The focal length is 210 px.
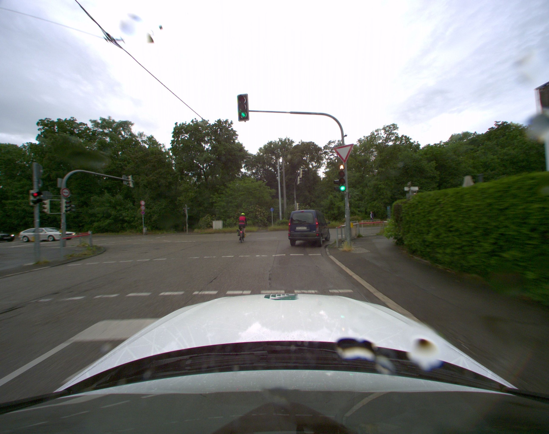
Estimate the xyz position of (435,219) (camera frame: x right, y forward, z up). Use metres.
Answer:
(3.90, 5.10, -0.08)

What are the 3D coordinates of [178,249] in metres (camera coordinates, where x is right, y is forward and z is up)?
(-5.23, 10.75, -1.74)

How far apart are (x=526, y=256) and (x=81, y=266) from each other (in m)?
12.1

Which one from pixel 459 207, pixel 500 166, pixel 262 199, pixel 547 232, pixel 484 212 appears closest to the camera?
pixel 547 232

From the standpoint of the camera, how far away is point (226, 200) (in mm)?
30853

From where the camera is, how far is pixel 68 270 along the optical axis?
23.7 feet

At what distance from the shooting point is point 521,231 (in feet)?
10.5

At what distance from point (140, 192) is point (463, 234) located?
38.0 m

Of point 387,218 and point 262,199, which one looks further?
point 262,199

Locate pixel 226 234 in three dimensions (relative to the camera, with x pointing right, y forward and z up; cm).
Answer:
(-497, 1973, -175)

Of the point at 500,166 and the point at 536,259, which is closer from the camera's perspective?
the point at 536,259

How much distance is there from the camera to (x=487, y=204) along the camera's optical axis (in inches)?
147

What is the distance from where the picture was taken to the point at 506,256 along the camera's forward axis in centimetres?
351

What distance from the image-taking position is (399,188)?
106ft

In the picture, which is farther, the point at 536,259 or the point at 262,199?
the point at 262,199

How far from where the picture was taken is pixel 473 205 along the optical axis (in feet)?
13.1

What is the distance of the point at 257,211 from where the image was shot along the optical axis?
30.7 m

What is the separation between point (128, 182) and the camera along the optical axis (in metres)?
20.4

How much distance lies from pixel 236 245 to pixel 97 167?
35308 mm

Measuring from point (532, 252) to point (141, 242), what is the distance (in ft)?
62.9

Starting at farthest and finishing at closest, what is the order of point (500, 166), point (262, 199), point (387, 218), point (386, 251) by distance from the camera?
point (500, 166) → point (262, 199) → point (387, 218) → point (386, 251)

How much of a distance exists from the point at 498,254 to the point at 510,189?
1.14 metres

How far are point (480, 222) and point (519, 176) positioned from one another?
95 centimetres
